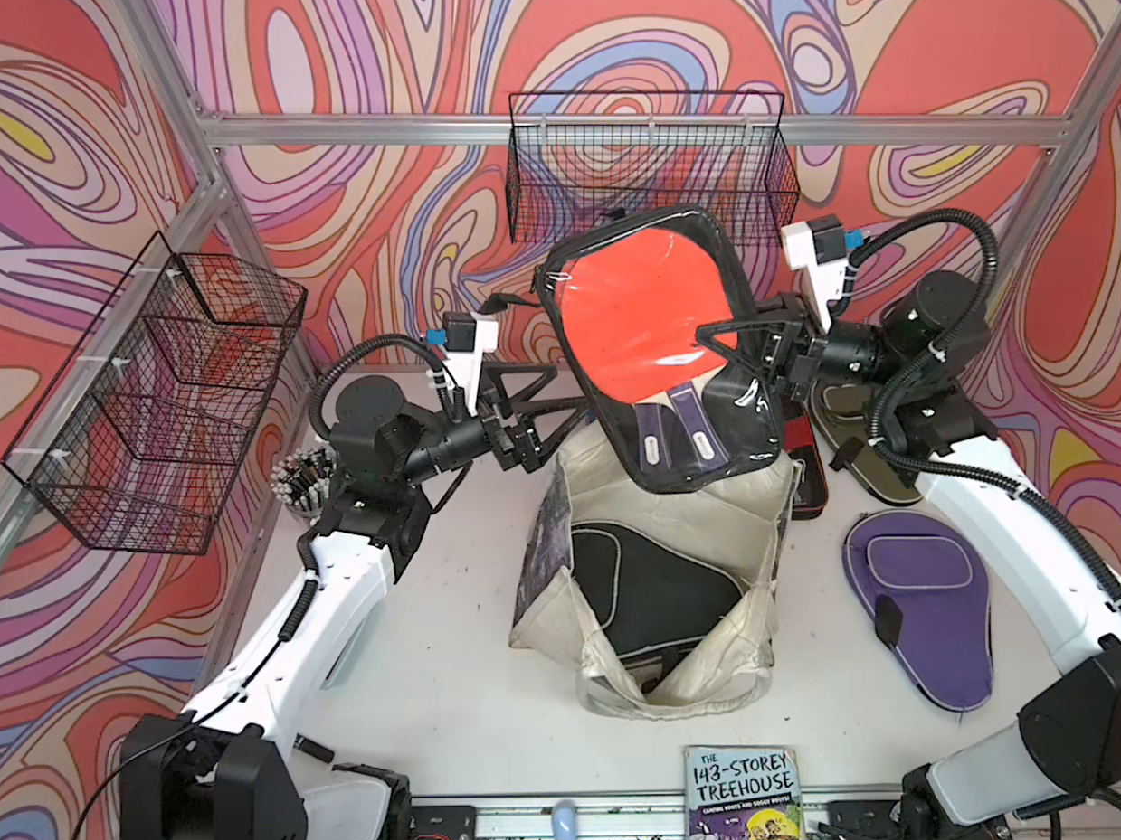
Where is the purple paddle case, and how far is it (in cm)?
(923, 589), 91.8 cm
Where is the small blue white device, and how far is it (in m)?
(565, 813), 0.733 m
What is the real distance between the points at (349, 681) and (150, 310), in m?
0.513
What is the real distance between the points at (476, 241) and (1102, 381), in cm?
91.3
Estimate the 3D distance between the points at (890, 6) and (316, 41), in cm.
71.7
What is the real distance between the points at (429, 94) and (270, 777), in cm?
82.7
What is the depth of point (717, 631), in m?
0.704
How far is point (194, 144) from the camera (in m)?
0.891
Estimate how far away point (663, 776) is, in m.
0.795
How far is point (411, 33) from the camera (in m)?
0.837
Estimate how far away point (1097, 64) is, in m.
0.848
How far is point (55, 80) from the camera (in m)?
0.690
